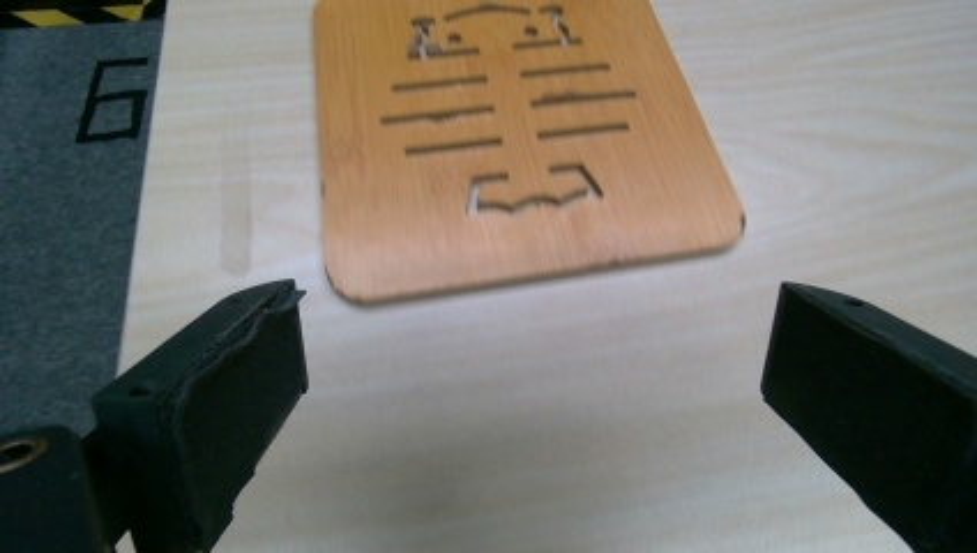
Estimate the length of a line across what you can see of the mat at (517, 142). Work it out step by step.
Actual size ≈ 14.4 cm
Endpoints: (321, 153), (707, 133)
Size in the image = √((707 - 321)² + (153 - 133)²) = 387 px
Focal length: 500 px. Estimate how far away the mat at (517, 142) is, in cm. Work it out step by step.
Distance from the camera = focal length · actual size / size in the image = 500 · 14.4 / 387 = 18.6 cm
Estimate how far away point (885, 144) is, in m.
0.19
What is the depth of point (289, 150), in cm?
17.8
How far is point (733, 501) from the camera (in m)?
0.14
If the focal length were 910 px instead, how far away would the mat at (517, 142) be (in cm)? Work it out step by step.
Distance from the camera = focal length · actual size / size in the image = 910 · 14.4 / 387 = 33.9 cm
